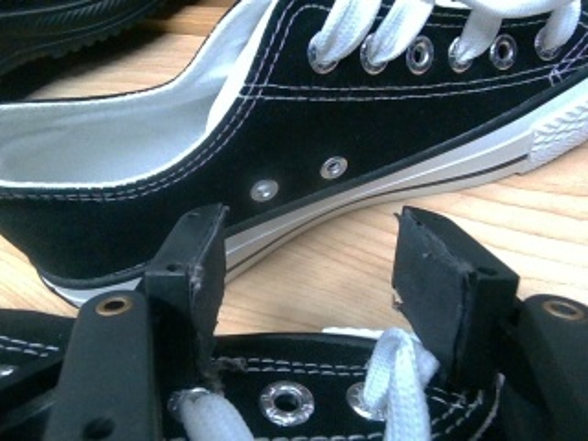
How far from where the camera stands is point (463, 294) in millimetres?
74

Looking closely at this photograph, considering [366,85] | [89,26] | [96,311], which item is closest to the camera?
[96,311]

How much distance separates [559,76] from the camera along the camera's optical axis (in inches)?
5.32

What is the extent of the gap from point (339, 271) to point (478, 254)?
7.1 centimetres

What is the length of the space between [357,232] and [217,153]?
0.071 m

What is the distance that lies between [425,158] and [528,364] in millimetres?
83

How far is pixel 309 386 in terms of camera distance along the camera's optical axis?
76mm

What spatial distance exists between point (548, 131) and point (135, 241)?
5.53 inches

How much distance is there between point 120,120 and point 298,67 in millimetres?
72

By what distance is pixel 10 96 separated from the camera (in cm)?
28.3

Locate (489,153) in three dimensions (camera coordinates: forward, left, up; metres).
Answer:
(0.141, -0.067, 0.023)

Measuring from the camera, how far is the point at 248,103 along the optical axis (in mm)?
99

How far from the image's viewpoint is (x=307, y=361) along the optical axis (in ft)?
0.266

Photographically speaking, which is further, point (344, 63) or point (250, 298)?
point (250, 298)

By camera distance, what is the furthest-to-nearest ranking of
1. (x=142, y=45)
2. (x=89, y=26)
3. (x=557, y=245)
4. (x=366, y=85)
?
1. (x=142, y=45)
2. (x=89, y=26)
3. (x=557, y=245)
4. (x=366, y=85)

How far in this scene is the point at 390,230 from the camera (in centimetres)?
15.3

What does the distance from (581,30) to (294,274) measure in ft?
0.410

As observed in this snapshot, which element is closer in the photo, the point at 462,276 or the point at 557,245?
the point at 462,276

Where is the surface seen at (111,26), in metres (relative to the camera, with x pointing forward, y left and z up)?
(0.269, 0.127, 0.135)

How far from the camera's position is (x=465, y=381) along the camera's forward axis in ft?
0.253

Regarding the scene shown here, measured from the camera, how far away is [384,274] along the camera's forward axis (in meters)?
0.142

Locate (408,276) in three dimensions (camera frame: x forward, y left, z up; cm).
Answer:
(9.5, -2.7, -1.3)

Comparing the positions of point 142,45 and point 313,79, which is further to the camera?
point 142,45
